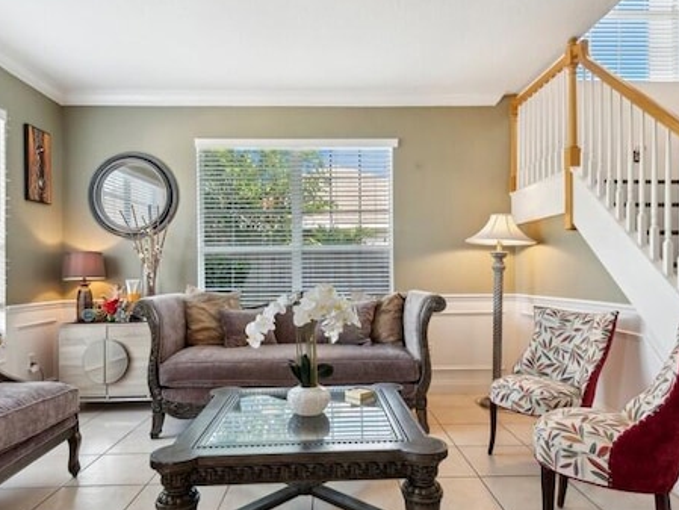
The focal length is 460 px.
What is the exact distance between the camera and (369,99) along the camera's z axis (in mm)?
4099

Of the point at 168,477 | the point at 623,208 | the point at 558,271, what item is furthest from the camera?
the point at 558,271

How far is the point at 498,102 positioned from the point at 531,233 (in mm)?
1218

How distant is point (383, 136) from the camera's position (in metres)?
4.13

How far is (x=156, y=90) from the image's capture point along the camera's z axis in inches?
156

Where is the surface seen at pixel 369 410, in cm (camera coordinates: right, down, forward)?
(13, 70, 204)

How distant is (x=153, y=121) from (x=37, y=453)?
2.87 meters

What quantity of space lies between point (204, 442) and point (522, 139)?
3.56 meters

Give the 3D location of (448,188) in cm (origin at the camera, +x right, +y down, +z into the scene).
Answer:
(97, -59, 414)

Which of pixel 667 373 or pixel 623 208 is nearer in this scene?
pixel 667 373

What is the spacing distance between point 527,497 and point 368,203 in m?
2.62

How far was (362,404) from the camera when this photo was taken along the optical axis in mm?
2133

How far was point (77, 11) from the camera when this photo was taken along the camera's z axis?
277 cm

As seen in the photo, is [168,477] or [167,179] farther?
[167,179]

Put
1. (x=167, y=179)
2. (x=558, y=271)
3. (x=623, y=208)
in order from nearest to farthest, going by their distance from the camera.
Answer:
(x=623, y=208) < (x=558, y=271) < (x=167, y=179)

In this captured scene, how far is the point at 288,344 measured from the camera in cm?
345

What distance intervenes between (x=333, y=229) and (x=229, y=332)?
4.42ft

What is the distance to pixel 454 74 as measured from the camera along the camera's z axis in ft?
12.3

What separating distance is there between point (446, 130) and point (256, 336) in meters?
2.92

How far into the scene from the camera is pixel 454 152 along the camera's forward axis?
4.15m

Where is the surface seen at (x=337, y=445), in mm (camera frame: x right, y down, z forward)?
(-5, 675, 1616)

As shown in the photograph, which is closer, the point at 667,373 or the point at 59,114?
the point at 667,373

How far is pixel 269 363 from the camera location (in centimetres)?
294
